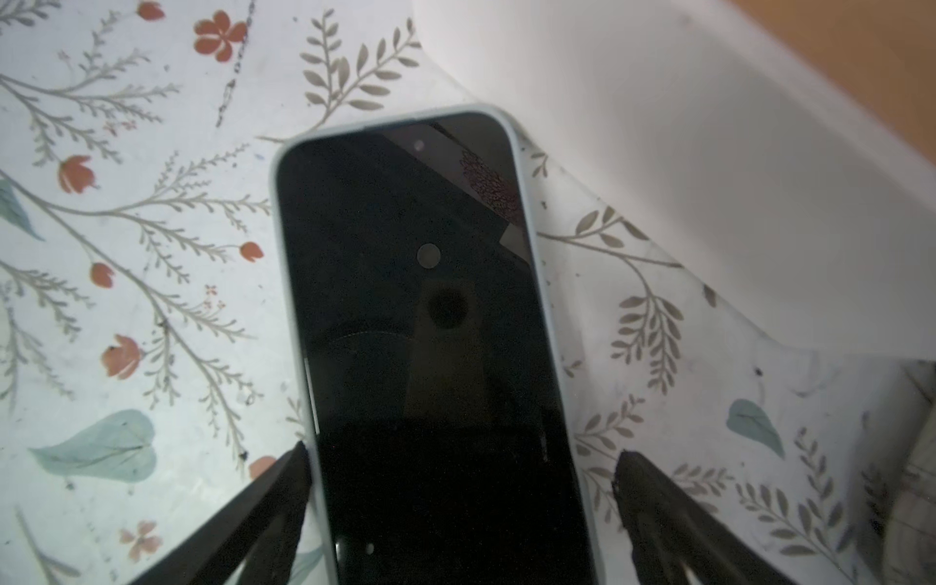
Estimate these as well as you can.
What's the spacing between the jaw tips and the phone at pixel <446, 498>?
8 mm
